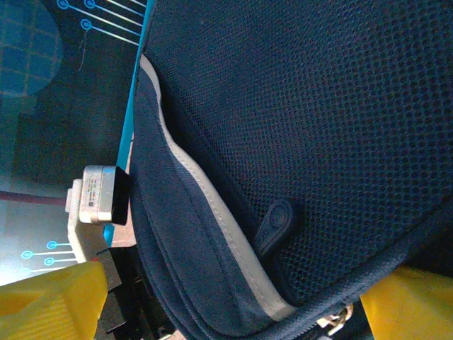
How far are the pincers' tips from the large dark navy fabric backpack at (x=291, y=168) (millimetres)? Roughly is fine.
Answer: 42
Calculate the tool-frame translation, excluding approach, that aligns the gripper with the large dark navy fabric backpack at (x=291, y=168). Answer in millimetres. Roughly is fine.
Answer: right 21; up 31
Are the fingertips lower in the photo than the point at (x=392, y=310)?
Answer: no
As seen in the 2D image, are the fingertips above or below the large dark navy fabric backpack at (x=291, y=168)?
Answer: below
